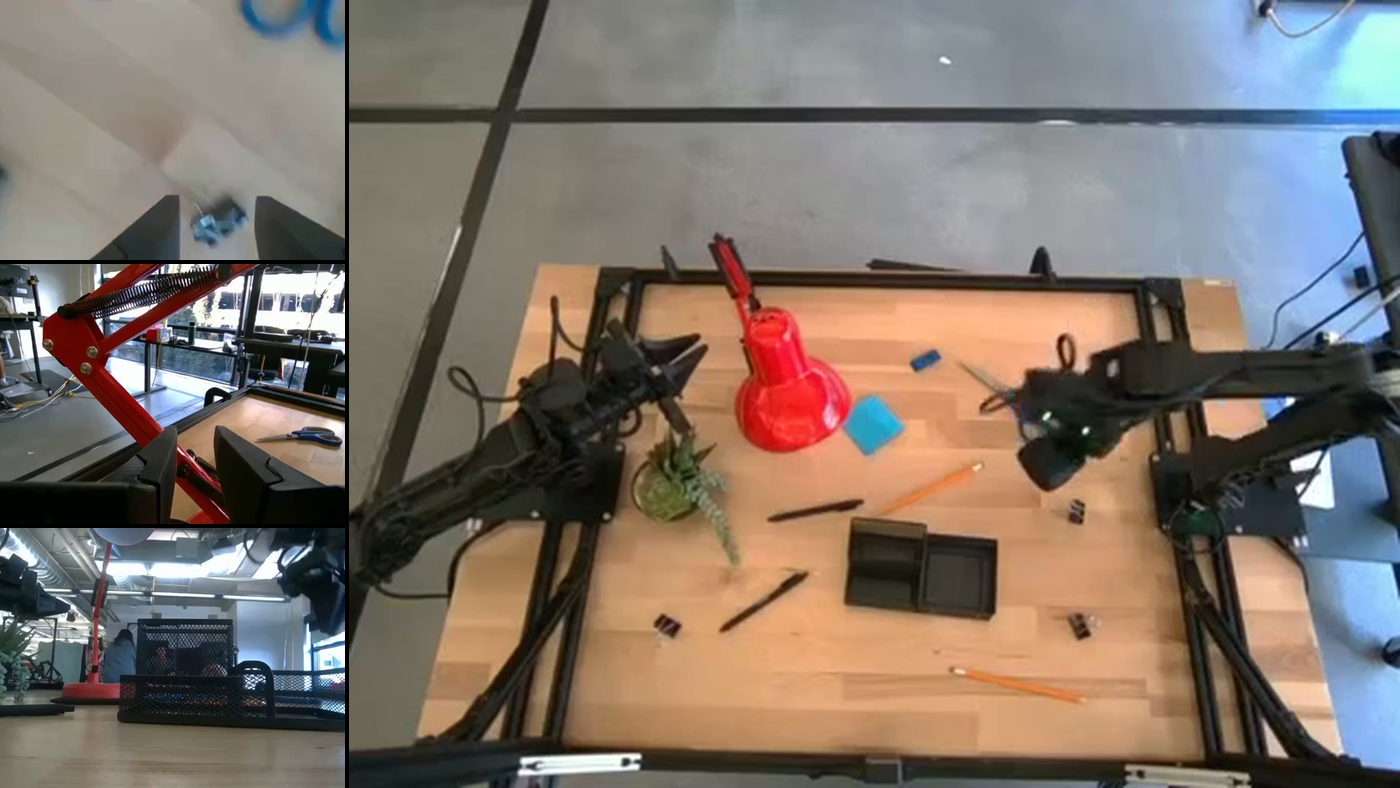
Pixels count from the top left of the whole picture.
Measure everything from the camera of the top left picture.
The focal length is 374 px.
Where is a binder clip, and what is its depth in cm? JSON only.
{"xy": [217, 222], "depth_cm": 24.2}
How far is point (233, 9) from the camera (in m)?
0.211
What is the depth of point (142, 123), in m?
0.233
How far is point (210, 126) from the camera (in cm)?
23.0
